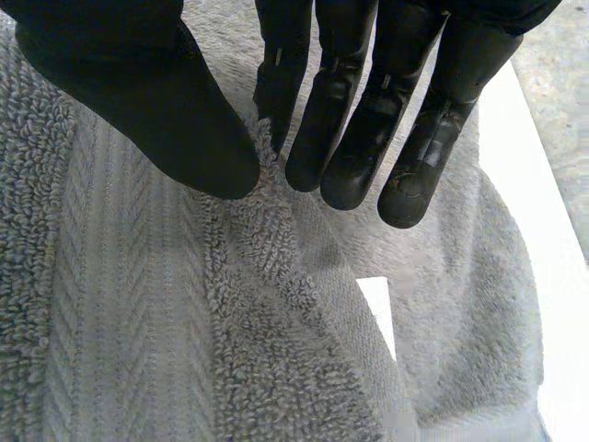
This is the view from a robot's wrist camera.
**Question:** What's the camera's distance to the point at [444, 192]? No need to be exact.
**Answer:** around 23cm

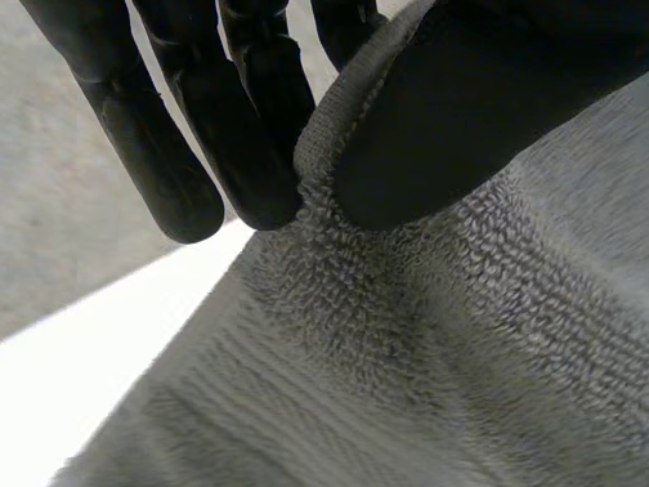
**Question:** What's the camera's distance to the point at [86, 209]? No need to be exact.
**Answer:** around 56cm

